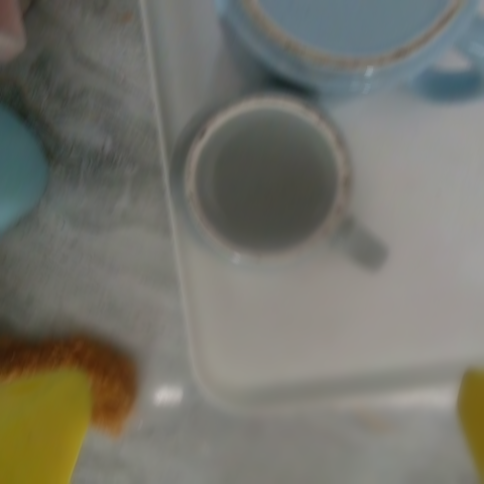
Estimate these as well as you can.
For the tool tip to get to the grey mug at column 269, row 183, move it 0 centimeters left, 4 centimeters up and 5 centimeters forward.
